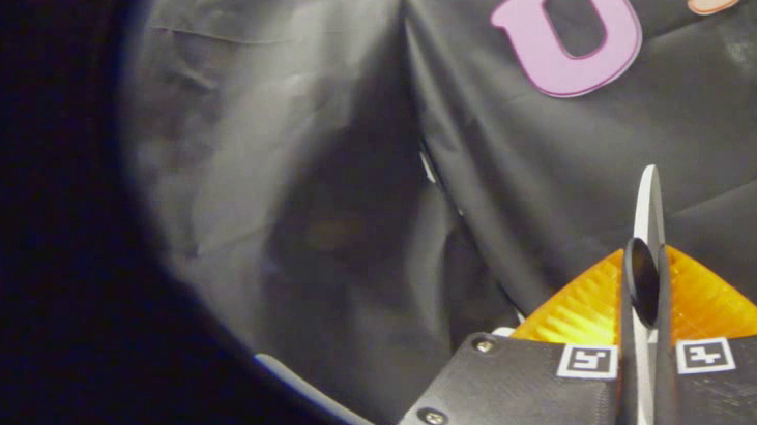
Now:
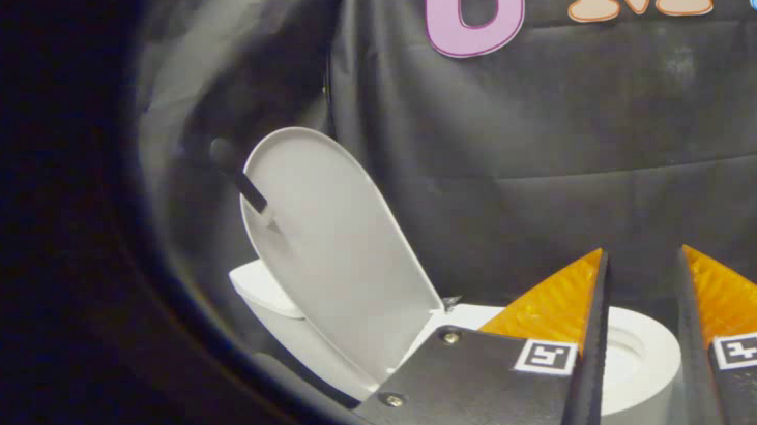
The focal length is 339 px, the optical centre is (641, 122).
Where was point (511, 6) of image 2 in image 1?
[620, 21]
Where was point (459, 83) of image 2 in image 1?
[589, 123]
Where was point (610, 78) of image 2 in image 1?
out of view
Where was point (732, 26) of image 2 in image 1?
out of view
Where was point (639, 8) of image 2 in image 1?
out of view
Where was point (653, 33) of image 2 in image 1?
out of view
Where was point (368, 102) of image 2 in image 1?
[488, 171]
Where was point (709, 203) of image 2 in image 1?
out of view
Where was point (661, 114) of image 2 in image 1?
out of view
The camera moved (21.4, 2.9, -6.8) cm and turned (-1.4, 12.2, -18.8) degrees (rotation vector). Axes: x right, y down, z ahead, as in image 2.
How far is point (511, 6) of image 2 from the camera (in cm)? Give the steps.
In image 1: (620, 21)
Lens distortion: too large to triangulate
Depth: about 73.1 cm
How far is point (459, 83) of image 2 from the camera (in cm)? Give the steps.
In image 1: (589, 123)
Lens distortion: too large to triangulate
Depth: about 72.2 cm
